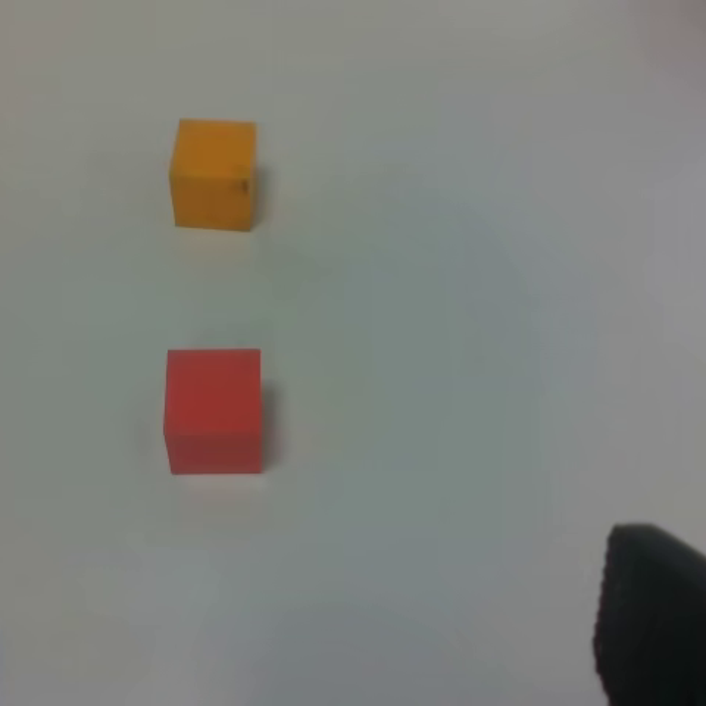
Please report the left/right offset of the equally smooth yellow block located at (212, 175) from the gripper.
1.2cm left
